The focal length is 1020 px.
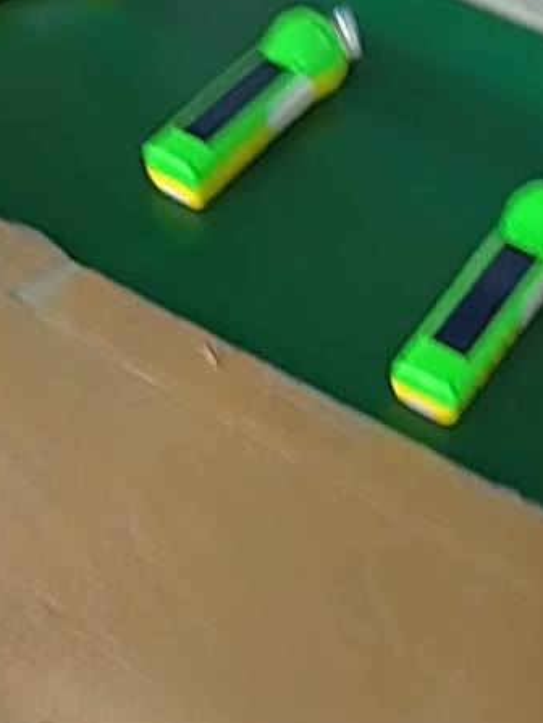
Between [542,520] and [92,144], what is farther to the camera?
[92,144]

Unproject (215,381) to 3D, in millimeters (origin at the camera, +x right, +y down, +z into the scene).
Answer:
(-31, 12, 582)

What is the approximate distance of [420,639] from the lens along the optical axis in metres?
0.482

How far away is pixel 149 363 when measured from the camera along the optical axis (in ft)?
1.934

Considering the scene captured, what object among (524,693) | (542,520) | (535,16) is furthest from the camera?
(535,16)

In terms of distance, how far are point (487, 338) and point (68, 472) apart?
9.40 inches

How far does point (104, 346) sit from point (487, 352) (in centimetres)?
21.7

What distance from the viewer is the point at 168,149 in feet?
2.195

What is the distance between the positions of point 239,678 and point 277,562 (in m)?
0.064

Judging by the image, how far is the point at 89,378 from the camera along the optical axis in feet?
1.911

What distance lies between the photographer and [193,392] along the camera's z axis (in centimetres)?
57.7

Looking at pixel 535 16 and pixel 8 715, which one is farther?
pixel 535 16

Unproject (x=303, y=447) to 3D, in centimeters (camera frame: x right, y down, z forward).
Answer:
(1.7, 4.8, 56.0)

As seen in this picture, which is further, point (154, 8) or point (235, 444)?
point (154, 8)

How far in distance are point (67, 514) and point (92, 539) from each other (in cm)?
2.1

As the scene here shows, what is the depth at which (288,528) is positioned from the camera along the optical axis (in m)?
0.527

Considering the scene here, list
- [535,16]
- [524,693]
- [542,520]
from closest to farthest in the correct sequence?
[524,693]
[542,520]
[535,16]

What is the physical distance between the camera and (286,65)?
70.8cm

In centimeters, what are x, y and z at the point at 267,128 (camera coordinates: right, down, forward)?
(-0.1, -15.5, 70.6)

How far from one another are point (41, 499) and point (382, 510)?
177mm

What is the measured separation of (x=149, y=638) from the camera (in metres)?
0.492

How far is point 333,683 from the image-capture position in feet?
1.546

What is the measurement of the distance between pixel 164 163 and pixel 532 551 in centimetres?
33.8
